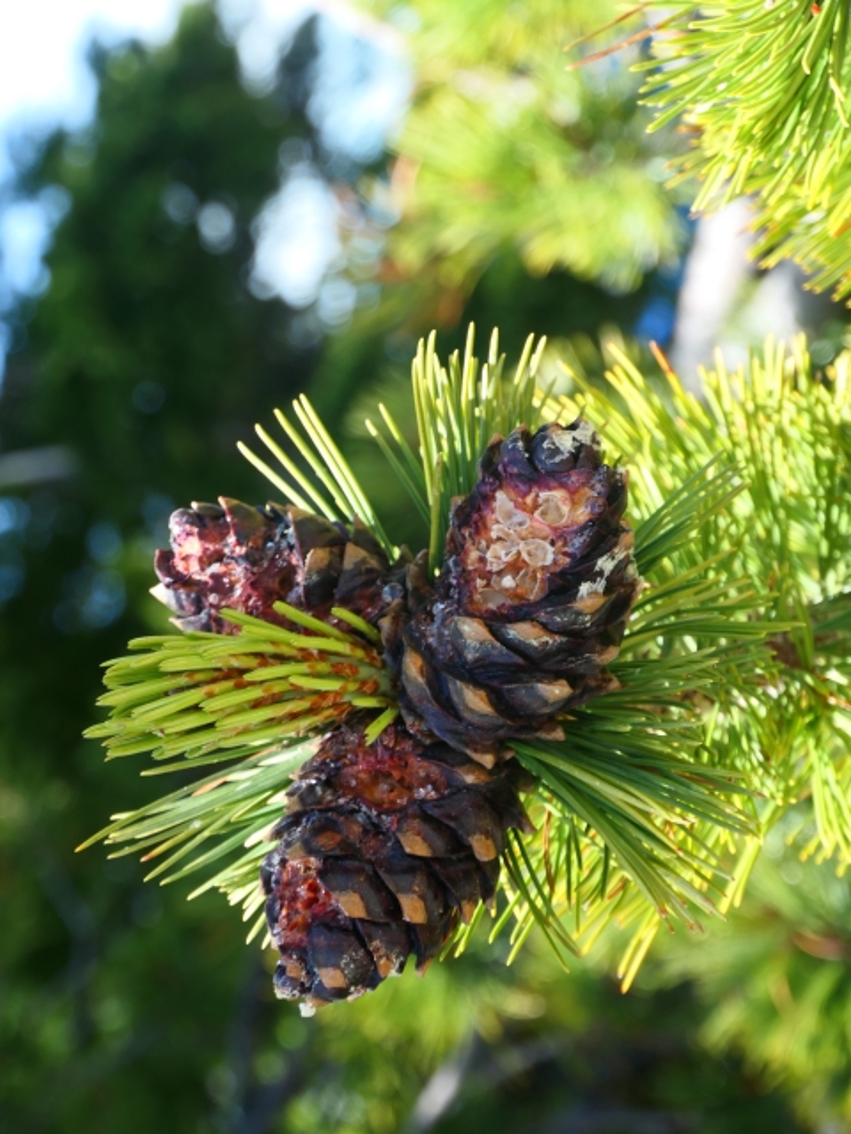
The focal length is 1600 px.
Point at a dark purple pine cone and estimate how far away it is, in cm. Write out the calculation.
Position in the image: (520, 596)
Edges: (460, 748), (587, 426)
Size in pixels = √((587 − 460)² + (748 − 426)²) = 346 px
True size ≈ 6.6 cm
Distance = focal length × true size ÷ size in pixels = 1600 × 6.6 ÷ 346 = 30.5 cm
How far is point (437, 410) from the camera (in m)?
0.347
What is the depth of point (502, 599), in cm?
30.5
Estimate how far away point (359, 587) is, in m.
0.332
